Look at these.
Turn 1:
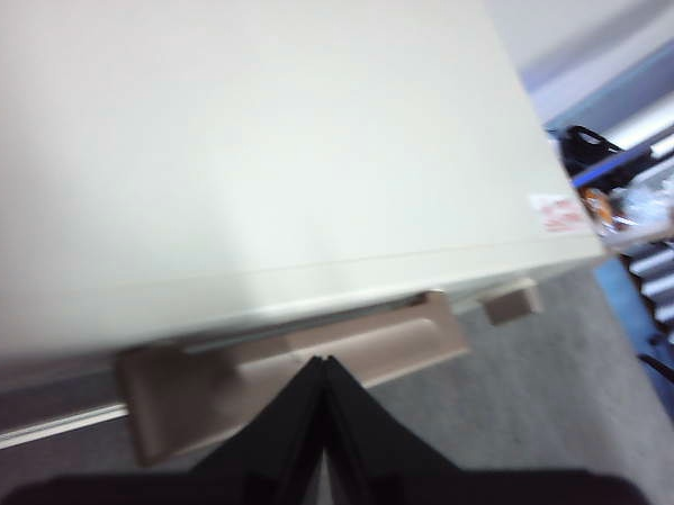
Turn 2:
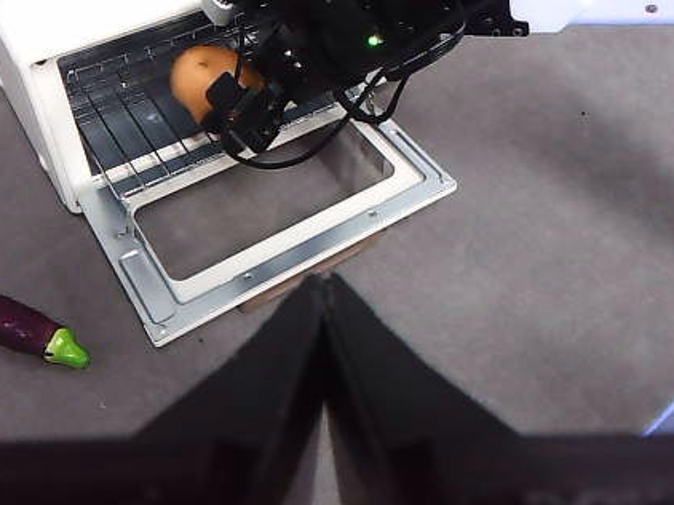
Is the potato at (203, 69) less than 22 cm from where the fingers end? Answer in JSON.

{"estimate": false}

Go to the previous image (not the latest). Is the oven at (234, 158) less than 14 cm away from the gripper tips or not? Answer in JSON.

{"estimate": true}

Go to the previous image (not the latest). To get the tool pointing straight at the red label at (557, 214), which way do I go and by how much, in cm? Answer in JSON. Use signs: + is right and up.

{"right_cm": 12.5, "up_cm": 0.3}

